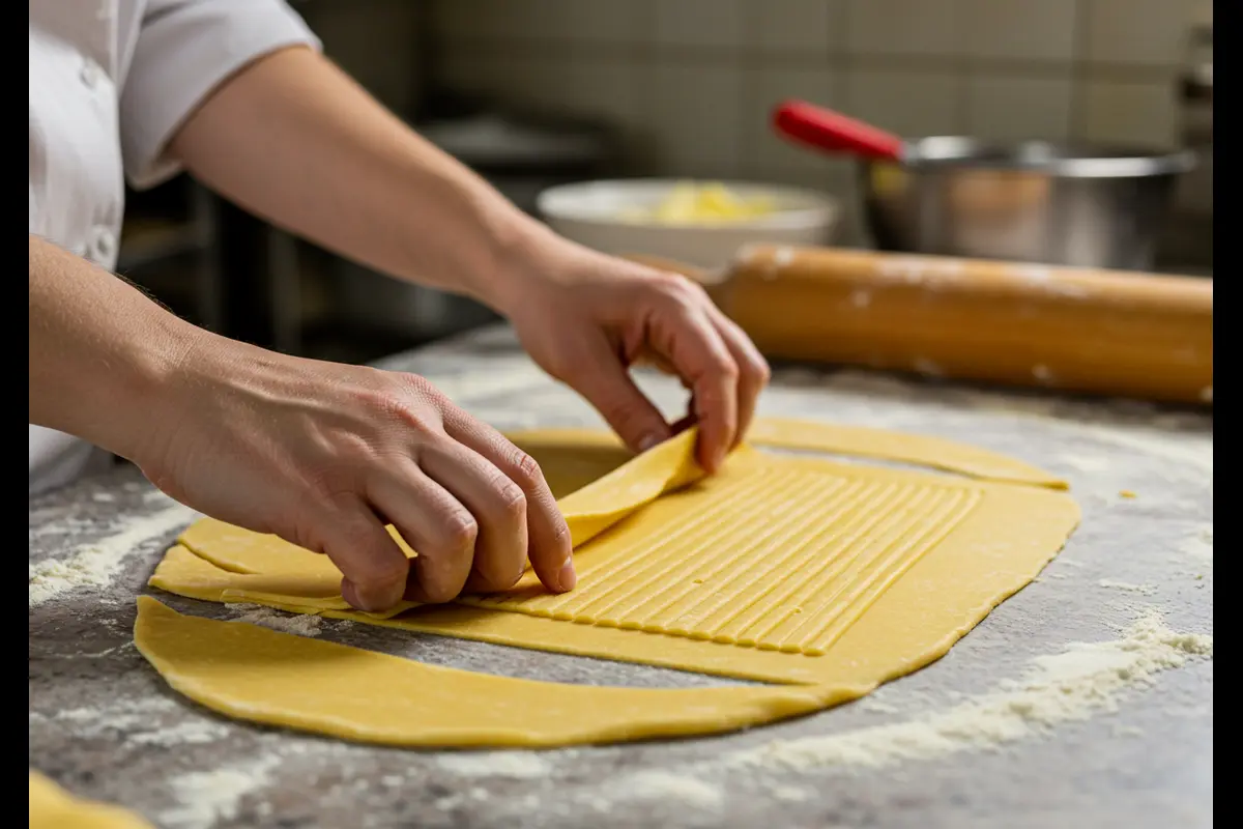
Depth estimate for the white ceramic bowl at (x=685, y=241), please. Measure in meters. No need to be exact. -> Around 1.36 m.
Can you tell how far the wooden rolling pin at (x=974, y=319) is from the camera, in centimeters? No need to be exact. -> Around 121 cm.
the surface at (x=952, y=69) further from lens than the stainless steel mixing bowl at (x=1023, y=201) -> Yes.
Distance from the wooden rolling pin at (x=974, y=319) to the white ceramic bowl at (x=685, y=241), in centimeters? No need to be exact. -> Around 22 cm.
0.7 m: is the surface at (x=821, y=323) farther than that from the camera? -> Yes.
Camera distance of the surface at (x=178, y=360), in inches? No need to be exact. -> Around 34 in.
